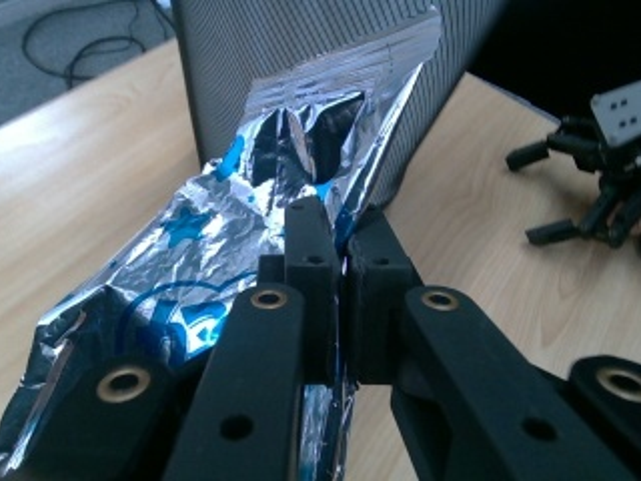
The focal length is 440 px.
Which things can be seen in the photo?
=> There is a silver and blue foil packet, a black gripper, a grey ridged object, another black jointed device, a wooden surface and a black cable.
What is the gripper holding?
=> It is holding a shiny silver foil packet with blue printing on it.
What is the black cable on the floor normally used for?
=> A cable is normally used to carry power or signals to a device.
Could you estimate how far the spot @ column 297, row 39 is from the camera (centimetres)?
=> 21.8cm.
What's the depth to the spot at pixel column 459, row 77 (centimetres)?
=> 28.0cm.
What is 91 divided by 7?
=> It is 13.
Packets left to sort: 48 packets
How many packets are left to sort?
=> There are 48 packets left to sort.
